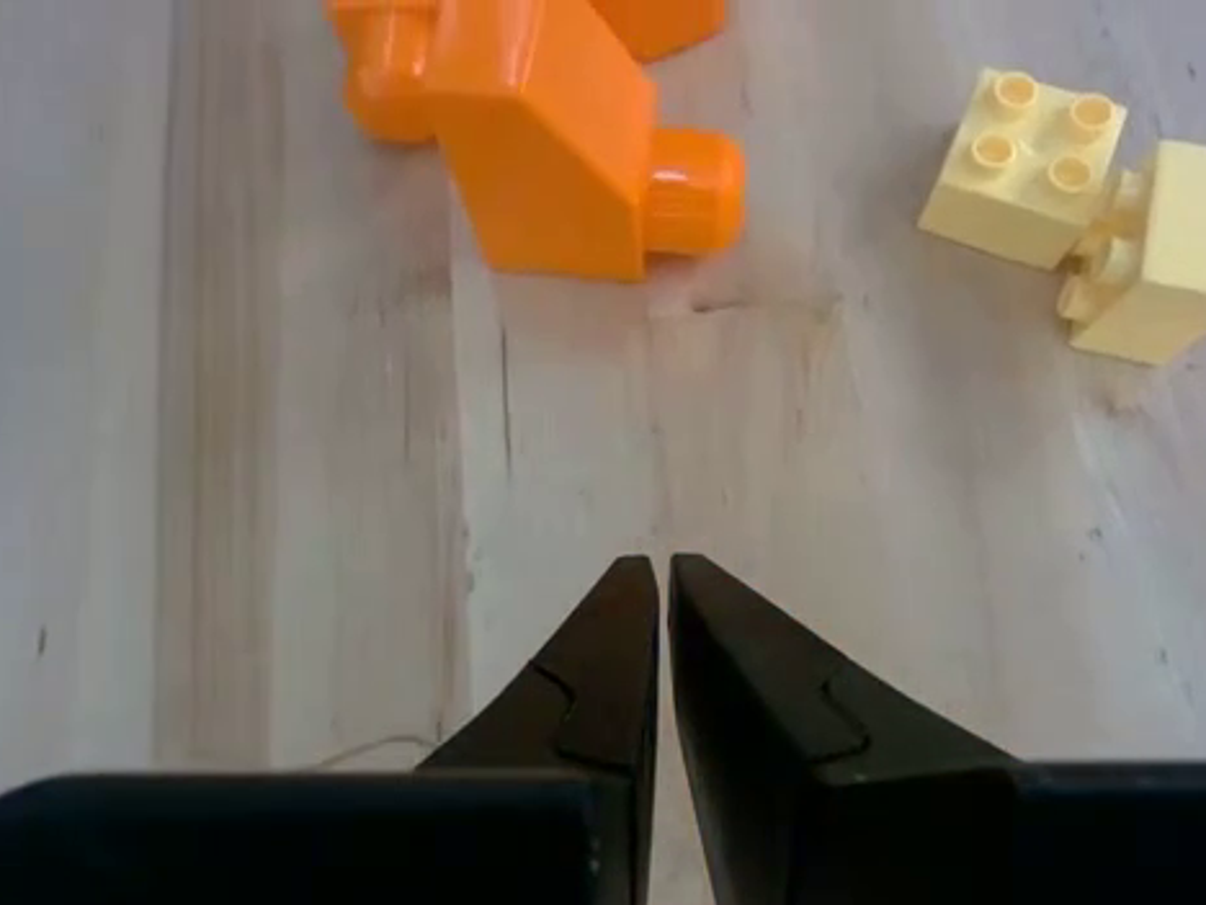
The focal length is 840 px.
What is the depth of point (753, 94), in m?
0.211
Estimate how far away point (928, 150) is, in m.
0.201
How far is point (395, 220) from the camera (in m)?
0.210
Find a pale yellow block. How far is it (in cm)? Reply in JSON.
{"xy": [1016, 202], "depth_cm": 17.4}
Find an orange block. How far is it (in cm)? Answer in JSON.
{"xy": [506, 78], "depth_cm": 14.4}
